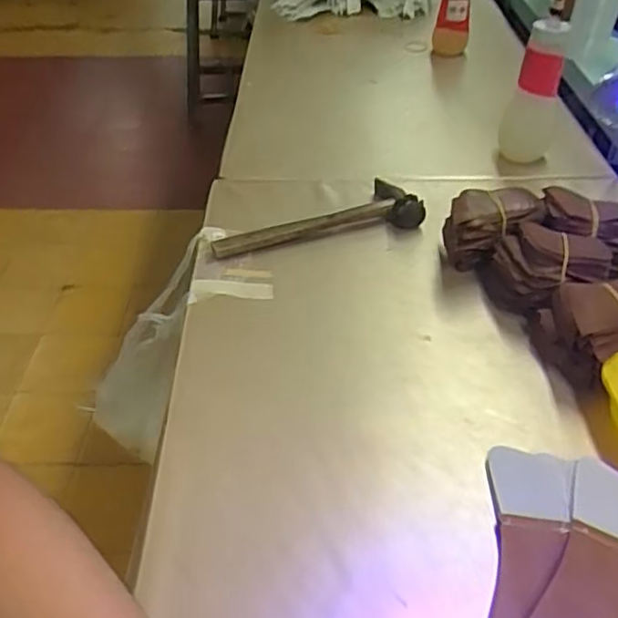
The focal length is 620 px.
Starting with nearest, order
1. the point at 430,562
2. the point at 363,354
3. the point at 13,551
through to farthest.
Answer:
the point at 13,551 < the point at 430,562 < the point at 363,354

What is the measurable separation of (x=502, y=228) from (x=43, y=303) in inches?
54.30

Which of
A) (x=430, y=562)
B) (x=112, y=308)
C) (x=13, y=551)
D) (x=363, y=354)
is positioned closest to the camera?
(x=13, y=551)

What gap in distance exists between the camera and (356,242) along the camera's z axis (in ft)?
2.302

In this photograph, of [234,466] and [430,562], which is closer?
[430,562]

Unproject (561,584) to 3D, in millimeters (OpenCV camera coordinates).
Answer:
(165, 180, 405)

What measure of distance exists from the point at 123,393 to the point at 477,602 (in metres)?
0.478

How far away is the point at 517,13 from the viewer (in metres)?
1.487

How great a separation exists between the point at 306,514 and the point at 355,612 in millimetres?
83

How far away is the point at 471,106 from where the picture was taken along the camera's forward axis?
1290mm

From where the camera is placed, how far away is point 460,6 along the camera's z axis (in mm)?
1105

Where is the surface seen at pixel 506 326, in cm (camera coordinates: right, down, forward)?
(19.1, 1.7, 60.1)

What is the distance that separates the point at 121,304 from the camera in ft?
5.389

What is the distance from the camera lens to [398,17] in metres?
1.305

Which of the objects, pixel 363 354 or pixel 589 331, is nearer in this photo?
pixel 589 331

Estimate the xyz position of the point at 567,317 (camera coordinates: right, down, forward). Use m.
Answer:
(0.225, 0.008, 0.541)

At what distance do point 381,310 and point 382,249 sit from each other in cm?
9.6

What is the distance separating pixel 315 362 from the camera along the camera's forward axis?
0.575 meters

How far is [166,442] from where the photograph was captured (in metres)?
0.516

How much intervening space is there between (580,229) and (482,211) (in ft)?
0.315

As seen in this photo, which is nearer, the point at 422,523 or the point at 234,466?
the point at 422,523

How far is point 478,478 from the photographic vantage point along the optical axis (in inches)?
18.57

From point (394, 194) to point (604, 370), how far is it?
326mm
